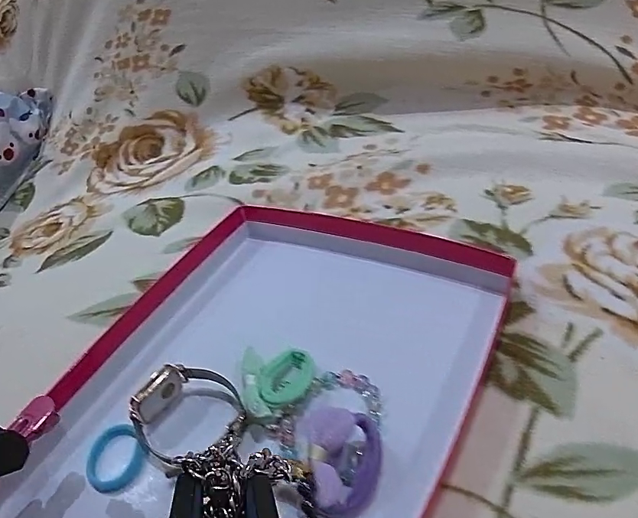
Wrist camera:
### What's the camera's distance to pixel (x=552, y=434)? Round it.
About 20cm.

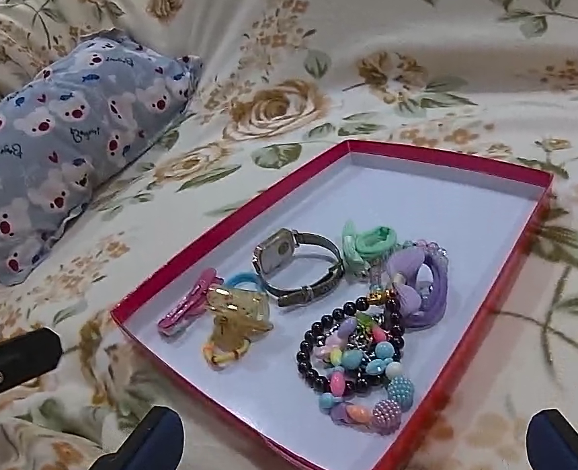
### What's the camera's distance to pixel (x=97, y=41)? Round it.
About 74cm.

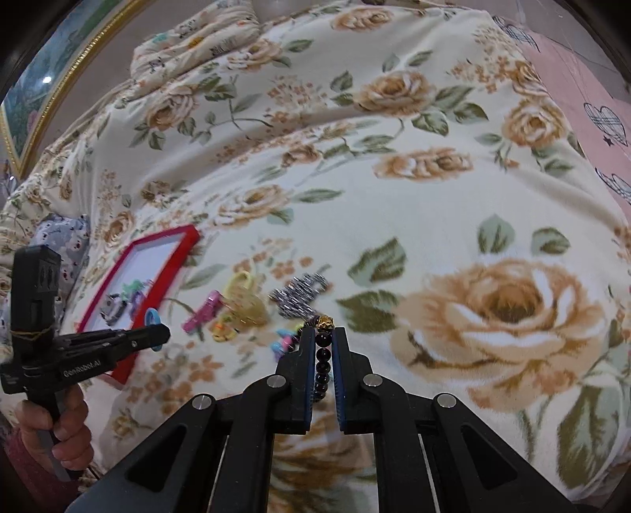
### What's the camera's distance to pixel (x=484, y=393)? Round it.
About 11cm.

